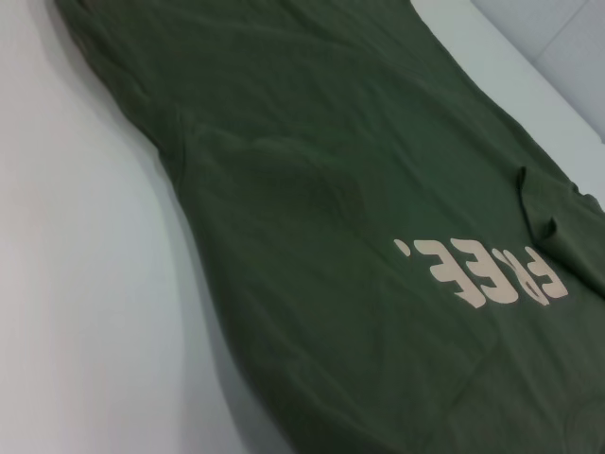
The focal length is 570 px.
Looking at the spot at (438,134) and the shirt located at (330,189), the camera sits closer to the shirt located at (330,189).
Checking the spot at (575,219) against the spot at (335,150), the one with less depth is the spot at (335,150).
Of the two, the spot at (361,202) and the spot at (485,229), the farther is the spot at (485,229).
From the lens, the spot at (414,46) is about 671 millimetres away.
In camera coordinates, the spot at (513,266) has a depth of 418 millimetres.
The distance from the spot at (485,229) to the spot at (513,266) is 35 millimetres.
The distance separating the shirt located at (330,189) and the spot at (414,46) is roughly 387 millimetres.
